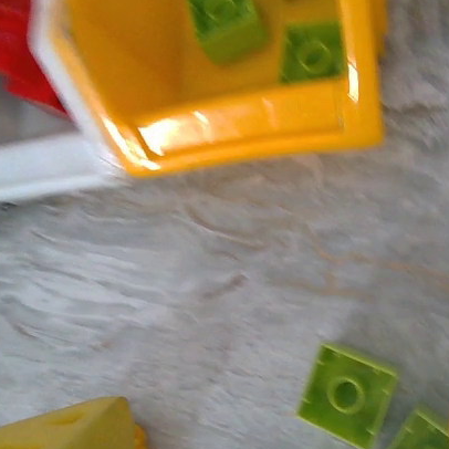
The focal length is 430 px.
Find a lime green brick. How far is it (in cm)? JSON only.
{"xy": [227, 23], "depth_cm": 20.9}
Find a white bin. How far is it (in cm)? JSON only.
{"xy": [23, 150], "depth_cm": 21.3}
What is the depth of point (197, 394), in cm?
21.1
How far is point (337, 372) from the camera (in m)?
0.17
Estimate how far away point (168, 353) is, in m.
0.22
